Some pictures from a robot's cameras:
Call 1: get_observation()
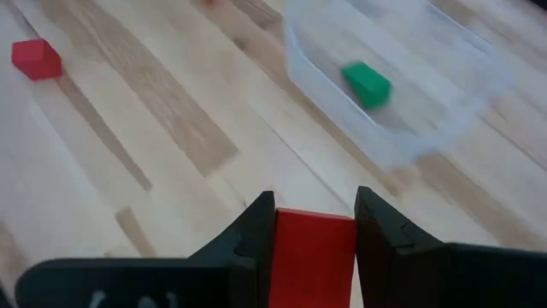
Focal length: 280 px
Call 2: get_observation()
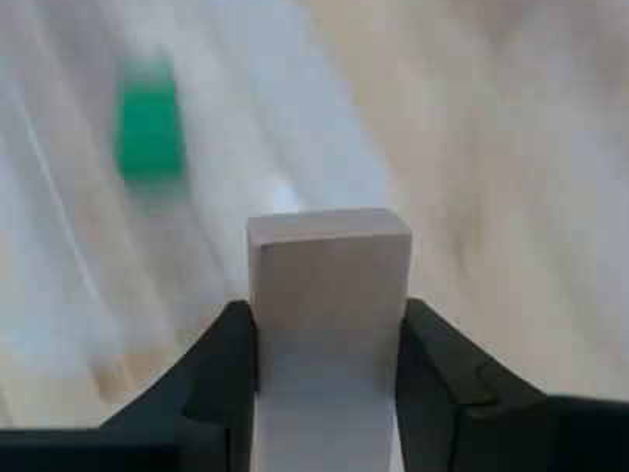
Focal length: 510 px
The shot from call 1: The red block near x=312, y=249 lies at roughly 0.089 m from the camera.
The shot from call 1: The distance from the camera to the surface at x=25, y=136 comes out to 0.281 m.
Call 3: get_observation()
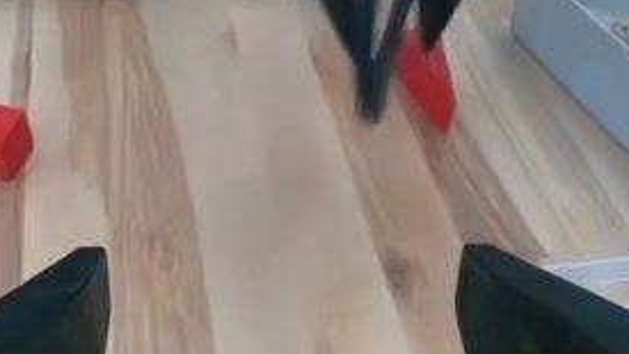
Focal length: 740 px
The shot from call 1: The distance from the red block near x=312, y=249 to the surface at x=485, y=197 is 0.297 m.
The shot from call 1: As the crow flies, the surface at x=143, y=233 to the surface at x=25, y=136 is 0.166 m.
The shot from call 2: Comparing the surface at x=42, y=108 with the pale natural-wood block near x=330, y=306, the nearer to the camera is the pale natural-wood block near x=330, y=306.
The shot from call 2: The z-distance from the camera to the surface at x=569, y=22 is 0.288 m.
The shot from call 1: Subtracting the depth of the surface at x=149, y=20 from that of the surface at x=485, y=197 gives -0.062 m.
